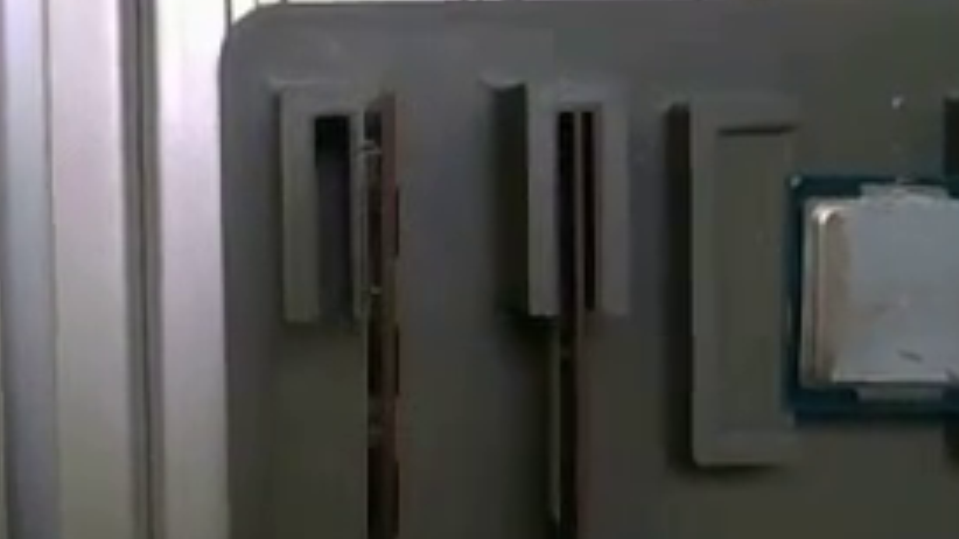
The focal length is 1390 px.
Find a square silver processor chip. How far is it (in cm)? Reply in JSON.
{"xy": [901, 302], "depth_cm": 21.3}
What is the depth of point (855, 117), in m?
0.222
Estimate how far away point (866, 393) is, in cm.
21.5
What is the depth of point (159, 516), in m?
0.231
